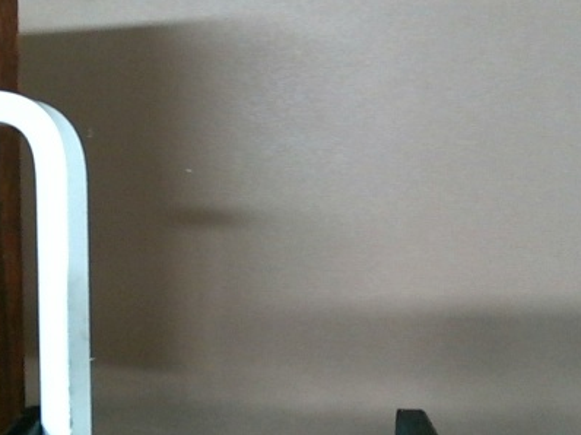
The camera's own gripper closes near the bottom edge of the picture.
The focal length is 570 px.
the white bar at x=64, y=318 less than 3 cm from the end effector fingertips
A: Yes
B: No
B
